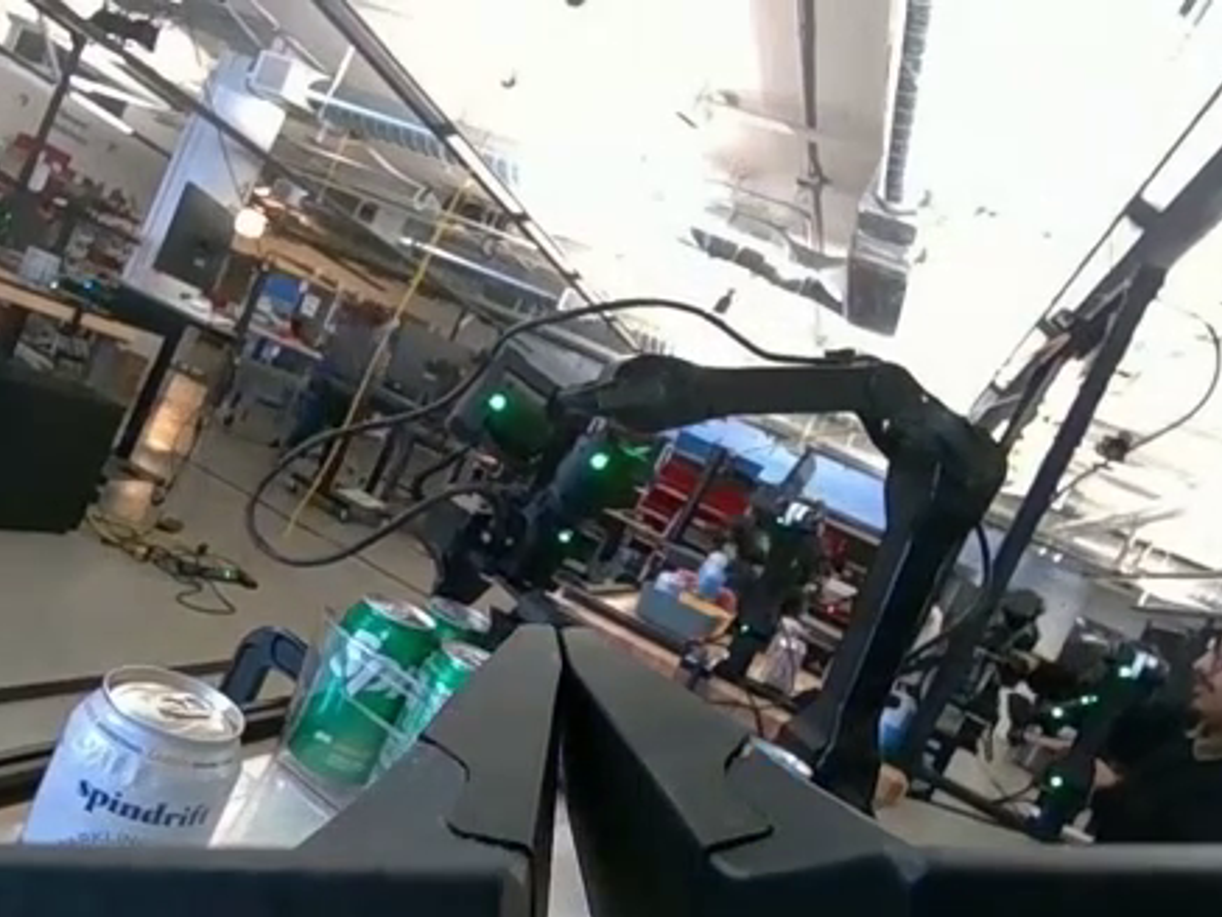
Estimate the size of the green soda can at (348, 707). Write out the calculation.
Actual size ≈ 12.6 cm
Opposite edges: (315, 772), (403, 601)
Size in the image = √((403 − 315)² + (772 − 601)²) = 192 px
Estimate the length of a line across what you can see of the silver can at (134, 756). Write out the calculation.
Actual size ≈ 6.5 cm
Opposite edges: (53, 755), (237, 759)
Size in the image = √((237 − 53)² + (759 − 755)²) = 184 px
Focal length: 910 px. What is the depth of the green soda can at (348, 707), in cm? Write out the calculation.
Distance from the camera = focal length × actual size ÷ size in the image = 910 × 12.6 ÷ 192 = 59.7 cm
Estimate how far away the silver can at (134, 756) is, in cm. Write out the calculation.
Distance from the camera = focal length × actual size ÷ size in the image = 910 × 6.5 ÷ 184 = 32.1 cm
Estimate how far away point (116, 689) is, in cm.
33.7
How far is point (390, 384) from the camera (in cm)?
479.7
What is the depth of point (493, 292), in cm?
480.1
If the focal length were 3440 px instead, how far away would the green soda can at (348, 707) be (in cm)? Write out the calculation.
Distance from the camera = focal length × actual size ÷ size in the image = 3440 × 12.6 ÷ 192 = 225.8 cm
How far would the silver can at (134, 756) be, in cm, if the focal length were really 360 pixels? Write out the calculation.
Distance from the camera = focal length × actual size ÷ size in the image = 360 × 6.5 ÷ 184 = 12.7 cm
